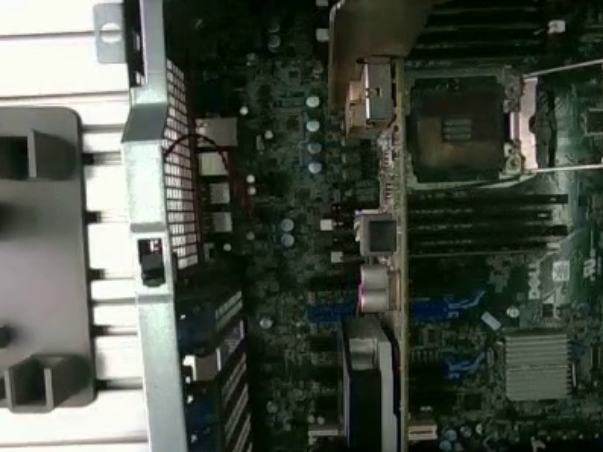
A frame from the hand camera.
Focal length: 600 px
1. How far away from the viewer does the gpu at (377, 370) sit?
Estimated at 0.137 m.
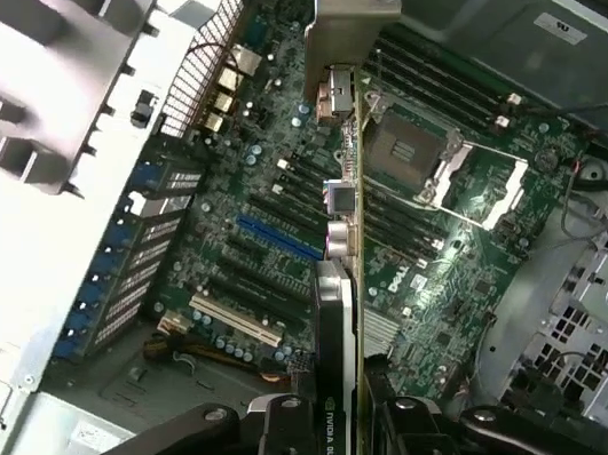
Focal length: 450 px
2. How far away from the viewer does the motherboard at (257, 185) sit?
Estimated at 0.394 m.
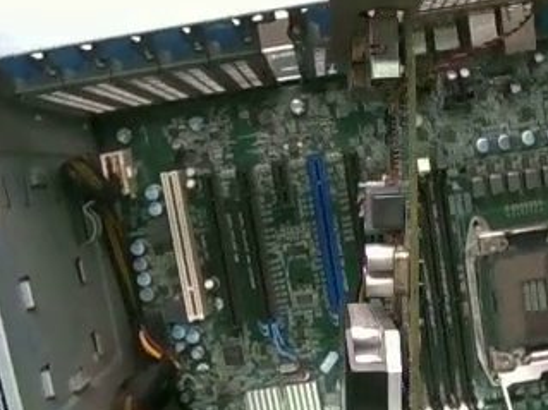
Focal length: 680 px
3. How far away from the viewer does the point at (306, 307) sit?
Estimated at 0.397 m.
